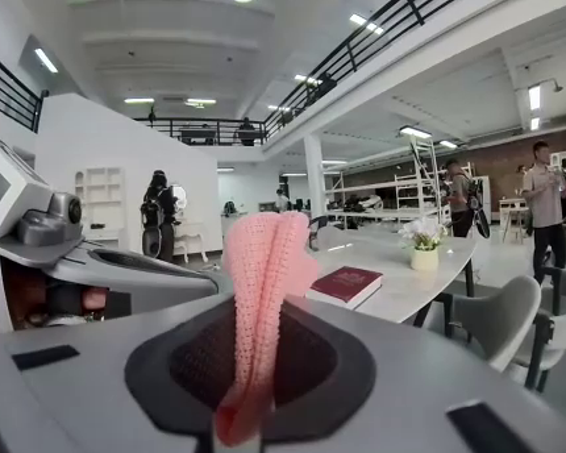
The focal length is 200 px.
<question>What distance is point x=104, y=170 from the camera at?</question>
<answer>Depth: 2.76 meters.</answer>
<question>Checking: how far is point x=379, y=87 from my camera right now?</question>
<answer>That's 2.18 meters.</answer>
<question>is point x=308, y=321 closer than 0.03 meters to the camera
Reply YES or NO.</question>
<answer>NO</answer>
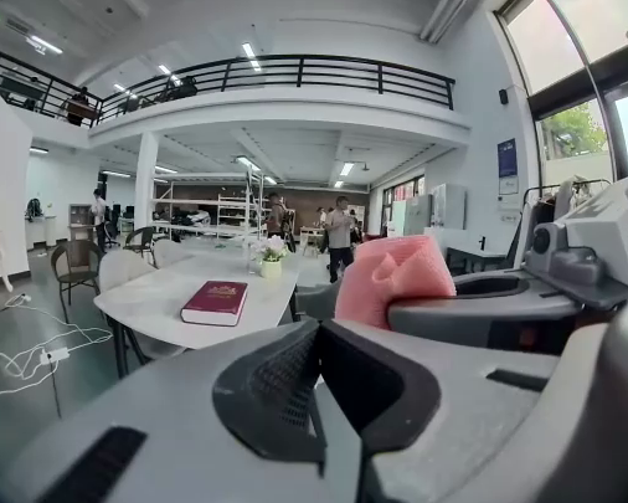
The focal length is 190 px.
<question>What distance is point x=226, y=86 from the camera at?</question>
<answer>Depth: 2.26 meters.</answer>
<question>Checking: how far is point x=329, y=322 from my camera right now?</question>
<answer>That's 0.11 meters.</answer>
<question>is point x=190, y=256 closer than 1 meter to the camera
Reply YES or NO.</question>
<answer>NO</answer>
